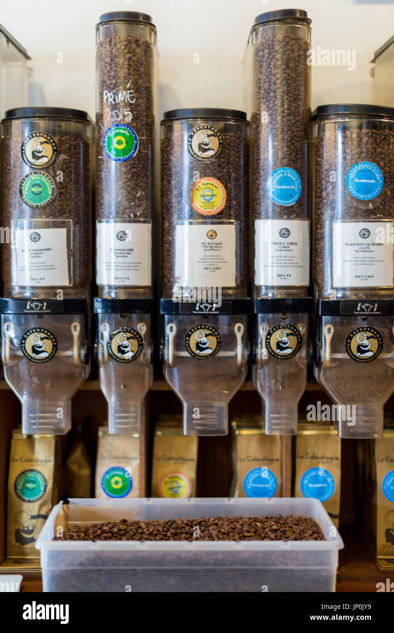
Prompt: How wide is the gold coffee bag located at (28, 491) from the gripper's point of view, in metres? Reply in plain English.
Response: 0.1 meters wide.

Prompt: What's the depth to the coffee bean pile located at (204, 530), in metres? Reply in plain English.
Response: The depth is 1.4 meters.

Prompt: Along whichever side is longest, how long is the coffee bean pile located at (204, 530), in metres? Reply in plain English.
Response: I'd say 0.4 meters.

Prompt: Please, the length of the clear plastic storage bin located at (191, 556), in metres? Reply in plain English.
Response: It comes to about 0.5 meters.

